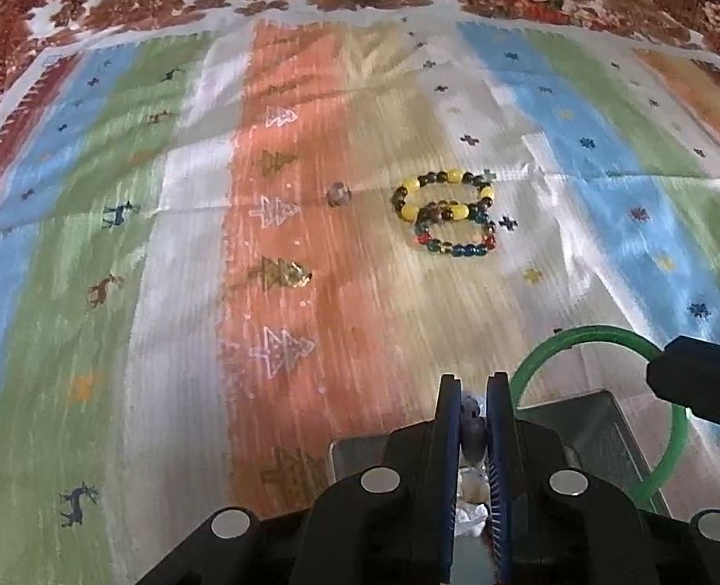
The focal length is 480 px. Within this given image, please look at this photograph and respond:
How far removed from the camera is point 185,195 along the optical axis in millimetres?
399

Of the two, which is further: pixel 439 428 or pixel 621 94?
pixel 621 94

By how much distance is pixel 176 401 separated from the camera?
278 mm

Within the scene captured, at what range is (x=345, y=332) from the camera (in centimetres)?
31.6

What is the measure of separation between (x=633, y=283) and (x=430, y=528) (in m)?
0.349

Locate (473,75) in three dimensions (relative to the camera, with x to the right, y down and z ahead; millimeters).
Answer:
(132, -272, 545)

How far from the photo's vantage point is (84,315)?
0.318 m

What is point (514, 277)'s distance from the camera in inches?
13.78

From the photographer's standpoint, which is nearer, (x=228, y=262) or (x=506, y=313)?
(x=506, y=313)

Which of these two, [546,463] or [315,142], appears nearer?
[546,463]

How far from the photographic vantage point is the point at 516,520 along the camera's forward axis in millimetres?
70

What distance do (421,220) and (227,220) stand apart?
0.159 m

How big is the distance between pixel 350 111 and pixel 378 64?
123 mm

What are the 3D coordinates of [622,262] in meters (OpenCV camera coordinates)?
(0.220, -0.024, 0.360)

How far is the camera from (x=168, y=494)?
24.0 centimetres

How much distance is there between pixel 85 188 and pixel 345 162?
0.260 metres

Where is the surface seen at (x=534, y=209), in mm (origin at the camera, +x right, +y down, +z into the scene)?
(151, -73, 393)

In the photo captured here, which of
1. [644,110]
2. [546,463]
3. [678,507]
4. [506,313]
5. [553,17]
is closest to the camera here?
[546,463]

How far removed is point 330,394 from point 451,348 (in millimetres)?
85

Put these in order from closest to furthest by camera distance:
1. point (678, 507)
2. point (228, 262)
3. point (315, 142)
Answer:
point (678, 507) → point (228, 262) → point (315, 142)

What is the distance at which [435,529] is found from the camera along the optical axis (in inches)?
2.84

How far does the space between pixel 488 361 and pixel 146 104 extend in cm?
47.0

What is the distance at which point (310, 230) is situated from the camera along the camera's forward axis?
14.89 inches
